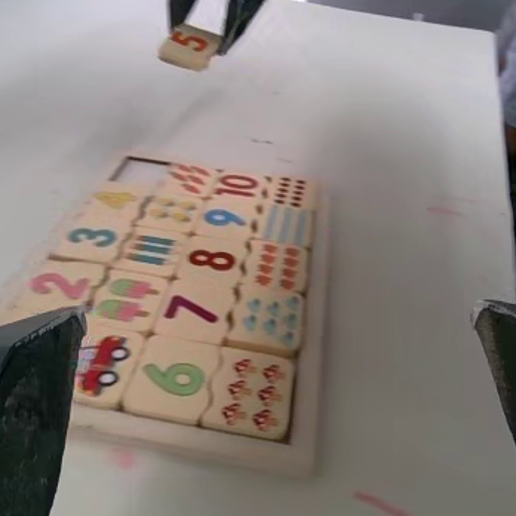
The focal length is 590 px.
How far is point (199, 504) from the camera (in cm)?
16.9
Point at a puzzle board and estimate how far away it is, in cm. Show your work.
Pixel: (194, 264)
Opposite edges: (10, 285), (322, 329)
Size in pixels = sqrt((322 - 10)^2 + (329 - 285)^2) = 315 px
Physical size ≈ 12.7 cm
Depth = focal length * physical size / size in pixels = 590 * 12.7 / 315 = 23.8 cm
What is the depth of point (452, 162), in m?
0.382
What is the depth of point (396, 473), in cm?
18.4
